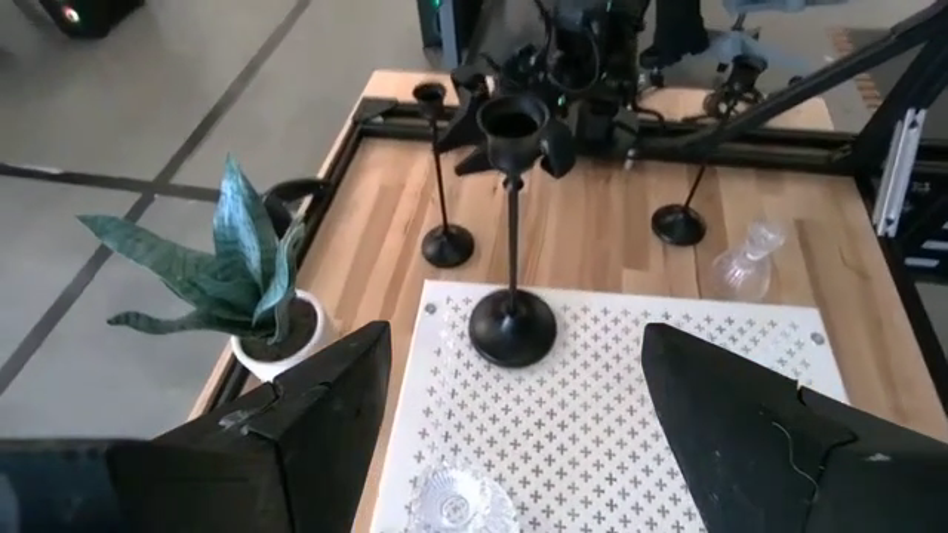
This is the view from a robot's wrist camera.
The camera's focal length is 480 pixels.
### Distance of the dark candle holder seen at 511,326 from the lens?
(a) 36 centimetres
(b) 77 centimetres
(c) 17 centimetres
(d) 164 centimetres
a

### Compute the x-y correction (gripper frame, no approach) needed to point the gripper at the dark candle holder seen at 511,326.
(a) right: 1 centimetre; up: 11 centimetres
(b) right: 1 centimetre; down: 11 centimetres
b

